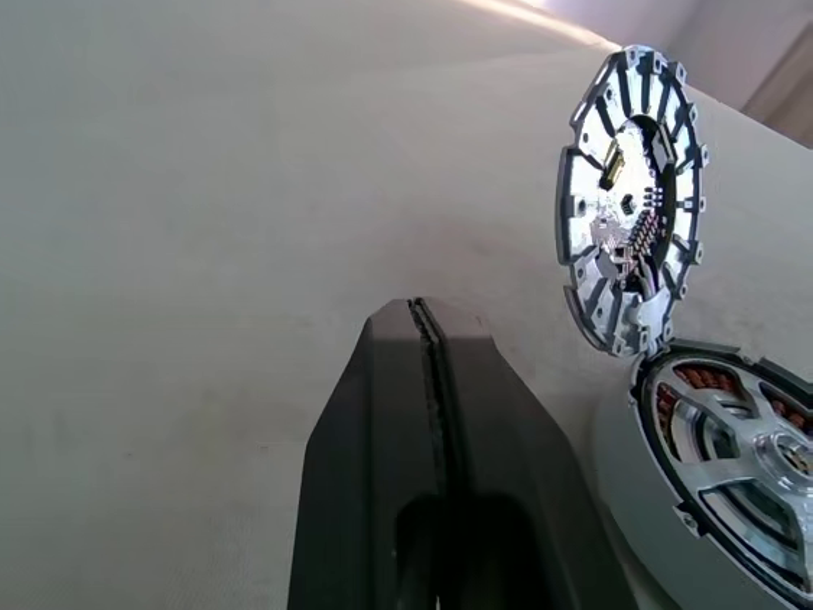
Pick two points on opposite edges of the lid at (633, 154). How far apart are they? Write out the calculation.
Actual size ≈ 9.5 cm
Edges: (622, 355), (639, 46)
Apparent size = sqrt((639 - 622)^2 + (355 - 46)^2) = 309 px
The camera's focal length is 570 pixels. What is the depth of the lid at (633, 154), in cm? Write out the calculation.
Depth = focal length * actual size / apparent size = 570 * 9.5 / 309 = 17.5 cm
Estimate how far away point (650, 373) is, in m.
0.18
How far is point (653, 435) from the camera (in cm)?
16.1
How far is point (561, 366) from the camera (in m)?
0.22
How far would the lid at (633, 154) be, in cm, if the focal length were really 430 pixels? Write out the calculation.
Depth = focal length * actual size / apparent size = 430 * 9.5 / 309 = 13.2 cm
